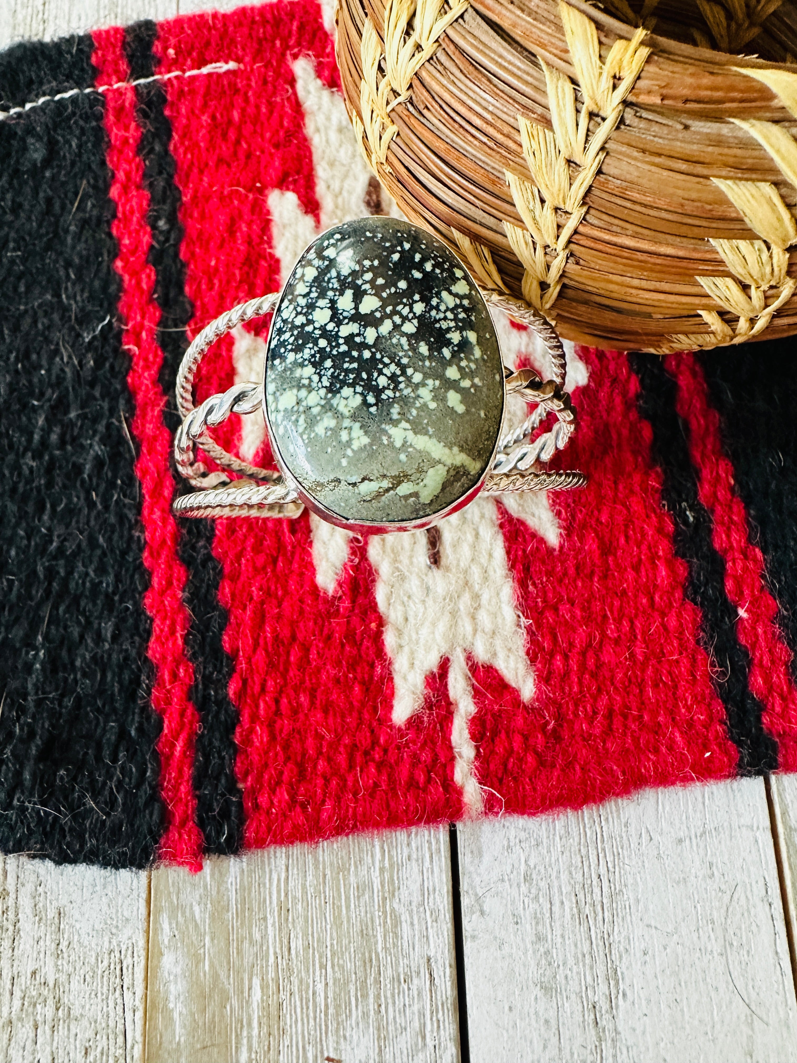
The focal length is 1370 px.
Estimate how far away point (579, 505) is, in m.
0.26
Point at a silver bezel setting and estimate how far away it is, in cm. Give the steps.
Location: (359, 523)
Edge pixels: (374, 219), (385, 534)
Size in pixels = sqrt((385 - 374)^2 + (534 - 219)^2) = 315 px
Real size: about 4.8 cm
Depth = focal length * real size / size in pixels = 1370 * 4.8 / 315 = 20.9 cm
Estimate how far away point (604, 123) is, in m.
0.20
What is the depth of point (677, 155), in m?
0.20
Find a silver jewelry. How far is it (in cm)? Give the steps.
Location: (377, 392)
Edge pixels: (180, 427), (562, 360)
Size in pixels = sqrt((562 - 180)^2 + (427 - 360)^2) = 388 px
Real size: about 5.8 cm
Depth = focal length * real size / size in pixels = 1370 * 5.8 / 388 = 20.5 cm
